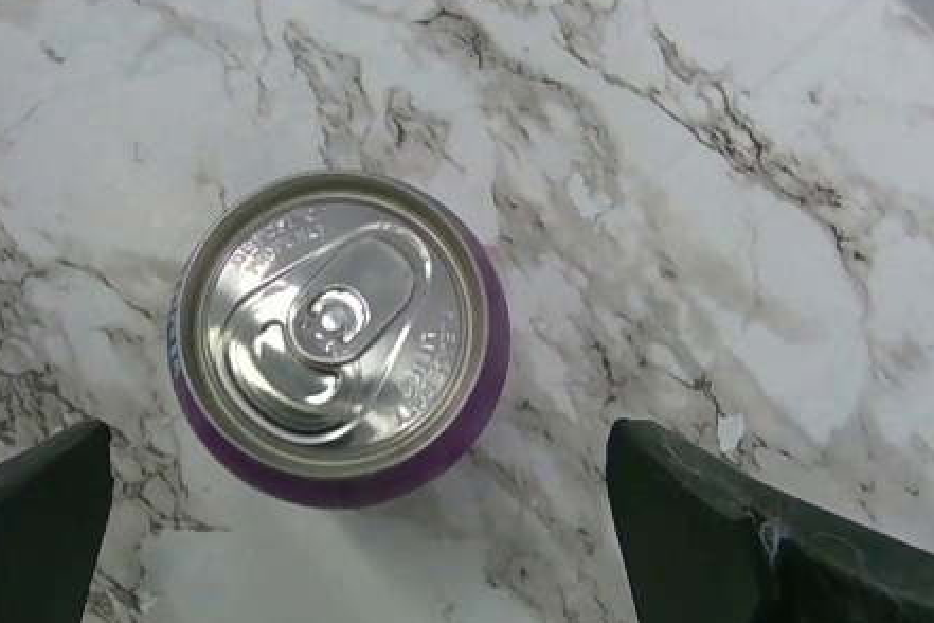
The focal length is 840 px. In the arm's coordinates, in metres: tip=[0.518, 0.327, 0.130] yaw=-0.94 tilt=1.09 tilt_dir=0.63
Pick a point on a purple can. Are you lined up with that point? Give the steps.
Purple can: pixel (339, 333)
Where the gripper would land if lowered straight down: (360, 434)
Gap right in the image ≈ -0.003 m
Gap up in the image ≈ 0.017 m
Image right, in the arm's axes = (cos(yaw), sin(yaw)) = (cos(-0.94), sin(-0.94)) = (0.590, -0.808)
Image up, in the arm's axes = (-sin(yaw), cos(yaw)) = (0.808, 0.590)
Move = gap right · image right + gap up · image up = -0.003 · (0.590, -0.808) + 0.017 · (0.808, 0.590) = (0.012, 0.012) m
Target = tip + move = (0.518, 0.327) + (0.012, 0.012) = (0.530, 0.339) m
Distance to move = √(0.012² + 0.012²) = 0.017 m
Lined up (within 0.02 m)? 0.017 < 0.02, so yes
